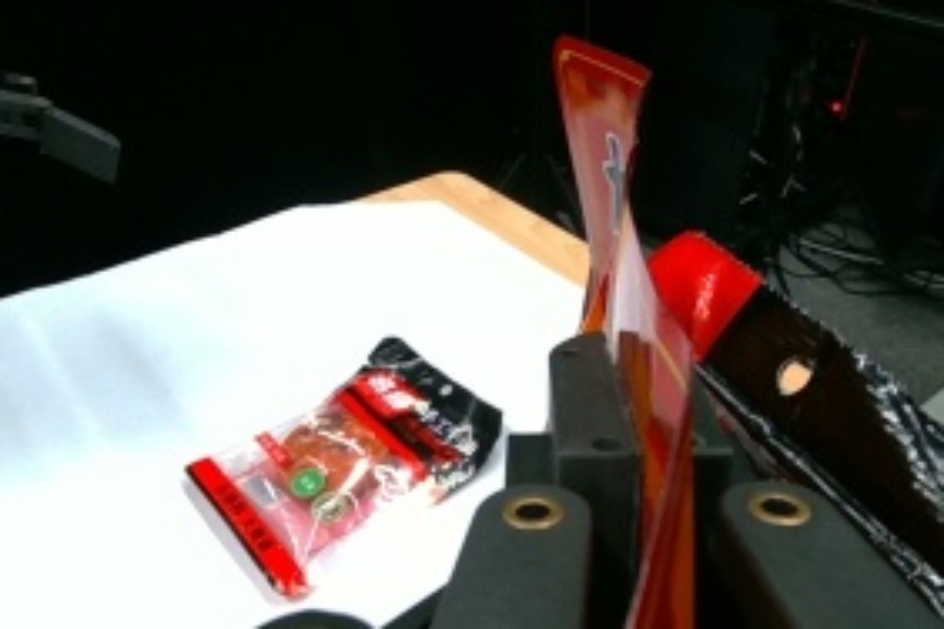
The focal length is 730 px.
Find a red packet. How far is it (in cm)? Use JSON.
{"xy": [393, 439], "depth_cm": 41.6}
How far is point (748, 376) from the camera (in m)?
0.188
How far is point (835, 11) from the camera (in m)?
1.044
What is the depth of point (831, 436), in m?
0.164
